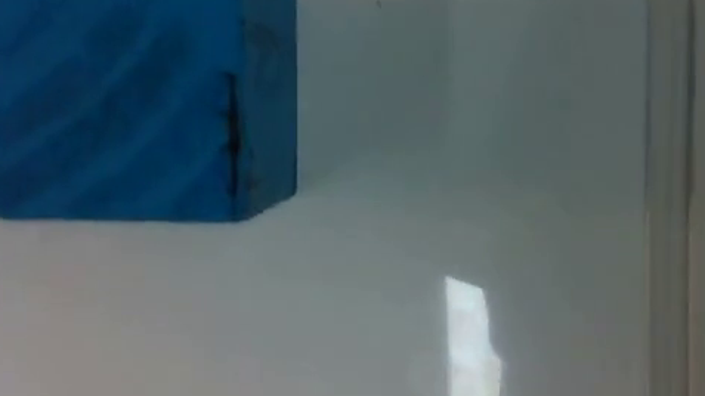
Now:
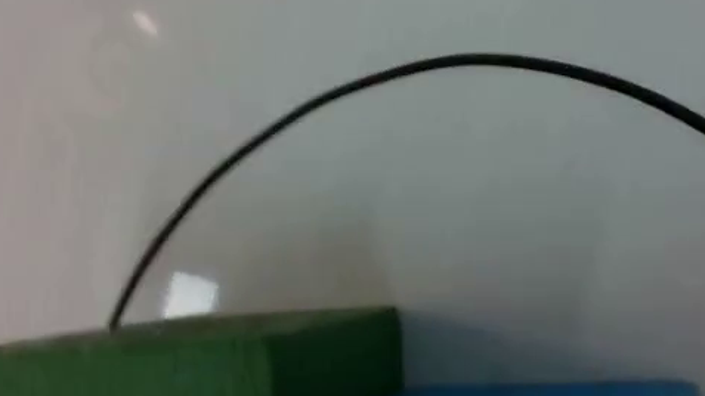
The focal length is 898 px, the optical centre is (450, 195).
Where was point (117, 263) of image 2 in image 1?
out of view
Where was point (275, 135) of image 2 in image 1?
out of view
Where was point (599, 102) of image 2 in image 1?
out of view
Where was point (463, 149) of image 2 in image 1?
out of view
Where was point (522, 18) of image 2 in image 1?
out of view
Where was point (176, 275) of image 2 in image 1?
out of view
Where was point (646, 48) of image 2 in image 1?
out of view
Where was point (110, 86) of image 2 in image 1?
out of view
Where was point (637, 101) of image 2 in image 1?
out of view
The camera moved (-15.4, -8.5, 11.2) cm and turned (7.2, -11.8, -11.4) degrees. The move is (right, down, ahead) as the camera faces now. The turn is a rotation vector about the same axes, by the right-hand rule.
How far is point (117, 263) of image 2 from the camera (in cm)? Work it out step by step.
Same point in image 1: out of view, so can't triangulate
Depth ≈ 17.4 cm
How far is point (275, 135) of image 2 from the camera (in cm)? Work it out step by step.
Same point in image 1: out of view, so can't triangulate
Depth ≈ 16.7 cm
